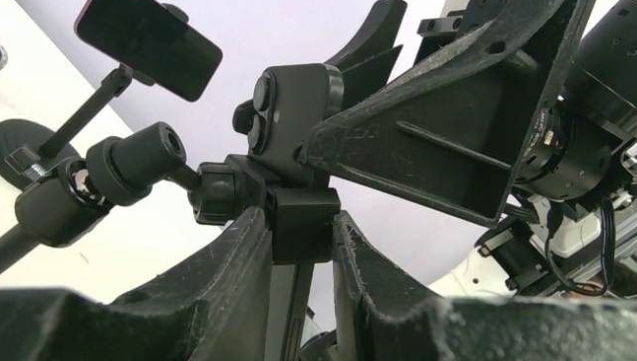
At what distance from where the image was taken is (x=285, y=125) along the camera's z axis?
0.573ft

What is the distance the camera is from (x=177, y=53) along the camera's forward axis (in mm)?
442

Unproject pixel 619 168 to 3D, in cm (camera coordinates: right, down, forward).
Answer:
(18.6, -0.8, 26.3)

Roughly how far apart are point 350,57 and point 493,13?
76 millimetres

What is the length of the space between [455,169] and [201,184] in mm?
103

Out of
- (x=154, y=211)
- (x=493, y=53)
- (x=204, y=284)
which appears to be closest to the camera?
(x=204, y=284)

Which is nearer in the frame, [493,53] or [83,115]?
[493,53]

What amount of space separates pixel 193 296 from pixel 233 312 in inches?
0.51

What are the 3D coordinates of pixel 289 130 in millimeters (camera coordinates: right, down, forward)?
(-12, -20, 171)

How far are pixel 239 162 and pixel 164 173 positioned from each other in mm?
32

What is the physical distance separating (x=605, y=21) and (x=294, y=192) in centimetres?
19.8

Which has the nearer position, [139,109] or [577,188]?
[577,188]

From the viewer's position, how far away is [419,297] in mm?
74

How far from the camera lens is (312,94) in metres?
0.163

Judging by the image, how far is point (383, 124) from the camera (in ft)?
0.495

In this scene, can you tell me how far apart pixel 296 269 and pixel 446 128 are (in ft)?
0.253

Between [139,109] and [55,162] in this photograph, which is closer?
[55,162]

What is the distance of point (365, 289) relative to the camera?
0.078 m

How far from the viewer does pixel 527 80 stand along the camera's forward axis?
163 millimetres

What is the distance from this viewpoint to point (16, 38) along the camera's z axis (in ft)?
2.020

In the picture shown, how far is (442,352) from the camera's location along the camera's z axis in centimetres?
3.1

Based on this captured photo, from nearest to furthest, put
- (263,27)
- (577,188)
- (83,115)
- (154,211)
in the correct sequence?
1. (577,188)
2. (83,115)
3. (154,211)
4. (263,27)

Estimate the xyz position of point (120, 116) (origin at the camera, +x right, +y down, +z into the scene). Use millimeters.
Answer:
(-355, -114, 758)
